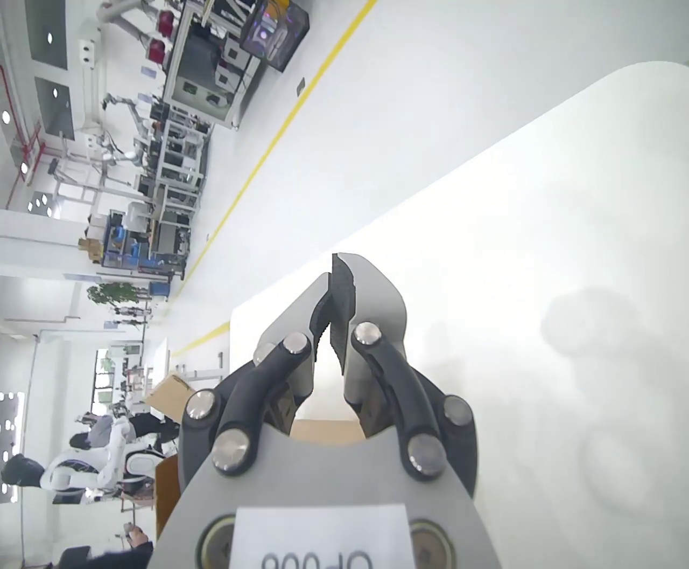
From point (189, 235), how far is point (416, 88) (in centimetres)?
514.7

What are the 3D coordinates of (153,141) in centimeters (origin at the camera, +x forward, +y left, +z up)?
(437.7, 319.7, 232.8)

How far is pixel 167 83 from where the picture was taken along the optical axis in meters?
2.719

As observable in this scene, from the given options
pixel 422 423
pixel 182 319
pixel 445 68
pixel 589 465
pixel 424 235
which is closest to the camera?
pixel 422 423

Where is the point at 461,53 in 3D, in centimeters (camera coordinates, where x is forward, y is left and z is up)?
(95.8, -49.9, 87.9)

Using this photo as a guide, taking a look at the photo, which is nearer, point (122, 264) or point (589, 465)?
point (589, 465)

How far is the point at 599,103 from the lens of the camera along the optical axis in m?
0.180

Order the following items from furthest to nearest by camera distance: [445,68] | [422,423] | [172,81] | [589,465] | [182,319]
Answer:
[182,319] → [172,81] → [445,68] → [589,465] → [422,423]

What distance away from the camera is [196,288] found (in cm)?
406.4

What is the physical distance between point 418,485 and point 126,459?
2.520m

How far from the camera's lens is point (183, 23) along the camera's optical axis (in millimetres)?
2300

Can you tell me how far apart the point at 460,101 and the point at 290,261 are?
1.342 metres

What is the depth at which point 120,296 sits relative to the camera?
5722mm

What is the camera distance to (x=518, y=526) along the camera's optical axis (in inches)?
7.81

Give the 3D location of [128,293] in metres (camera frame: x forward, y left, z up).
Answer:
(5.744, 4.701, -0.422)

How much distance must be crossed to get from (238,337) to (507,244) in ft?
2.444

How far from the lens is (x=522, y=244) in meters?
0.221

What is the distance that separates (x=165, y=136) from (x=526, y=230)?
5.753 meters

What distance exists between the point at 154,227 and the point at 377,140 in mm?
4973

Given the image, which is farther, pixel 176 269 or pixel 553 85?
pixel 176 269

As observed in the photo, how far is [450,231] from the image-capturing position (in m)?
0.278

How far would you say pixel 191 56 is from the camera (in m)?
2.728

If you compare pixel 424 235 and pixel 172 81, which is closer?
pixel 424 235
